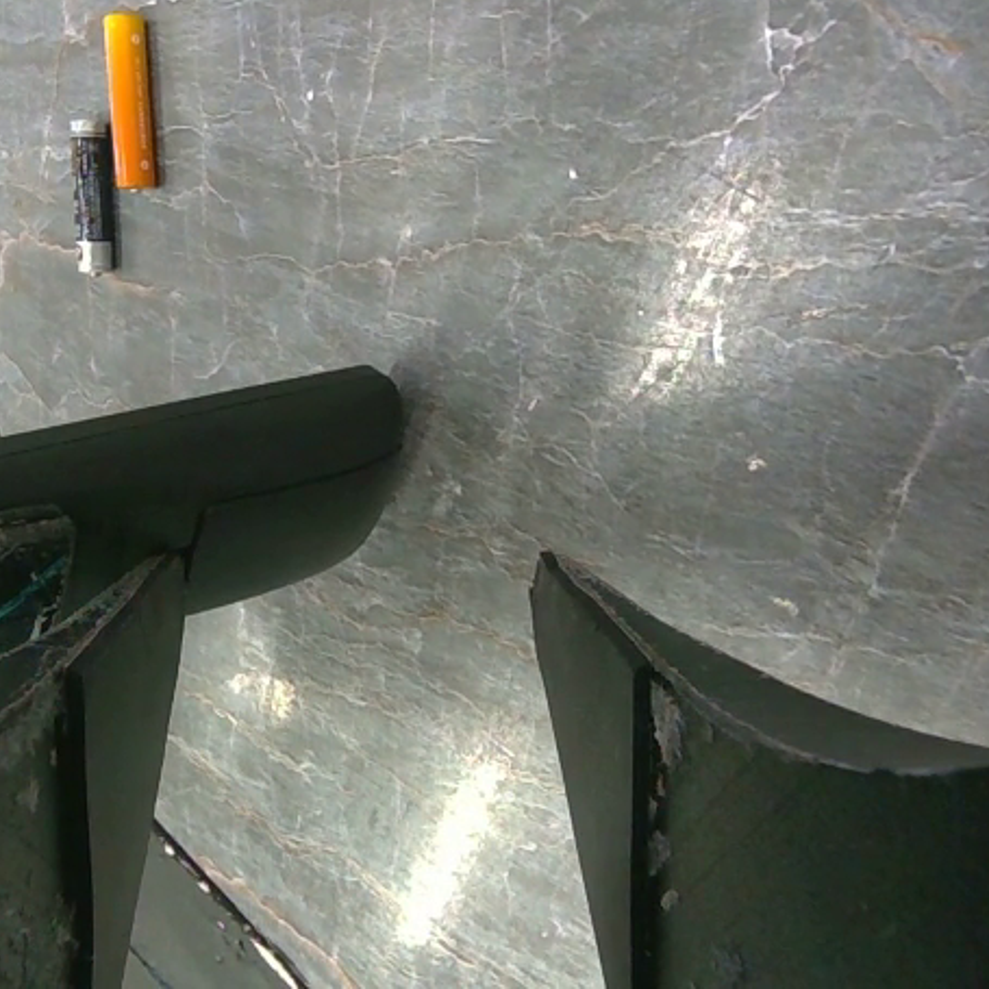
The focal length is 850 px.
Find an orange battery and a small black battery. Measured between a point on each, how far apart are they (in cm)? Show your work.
Orange battery: at (124, 31), depth ≈ 21.6 cm
Small black battery: at (92, 151), depth ≈ 23.6 cm
Offset across the image ≈ 2.7 cm
Depth offset = 23.6 - 21.6 = 2.0 cm
Total distance = sqrt(offset across the image^2 + depth offset^2) = sqrt(2.7^2 + 2.0^2) = 3.4 cm
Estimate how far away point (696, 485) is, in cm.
15.7
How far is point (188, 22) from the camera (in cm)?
21.2
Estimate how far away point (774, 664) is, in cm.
15.5
